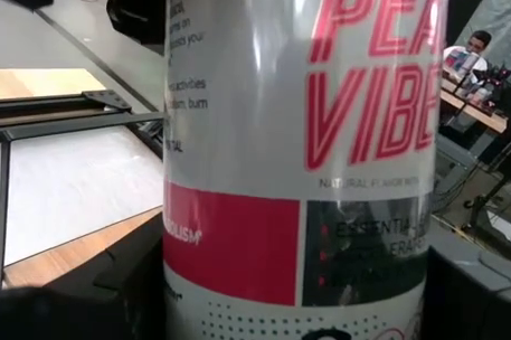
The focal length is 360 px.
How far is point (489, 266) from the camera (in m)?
0.067
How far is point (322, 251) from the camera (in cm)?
6.2
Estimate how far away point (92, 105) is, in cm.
61.2
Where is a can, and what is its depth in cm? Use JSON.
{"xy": [304, 41], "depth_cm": 6.0}
